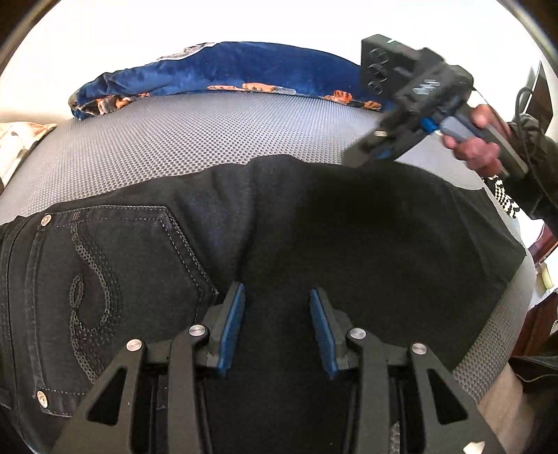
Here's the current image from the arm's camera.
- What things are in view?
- Black jeans, a blue patterned cloth, a grey textured surface, black gripper jaws with blue tips, and a hand holding another gripper are in view.
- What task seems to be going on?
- Folding or arranging clothes
- The pants at x=314, y=227 or the back pocket at x=115, y=276, which one's closer?
- The back pocket
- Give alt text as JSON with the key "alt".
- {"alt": "Black jeans lie on a grey textured surface, with gripper jaws in front and a hand holding another gripper behind."}
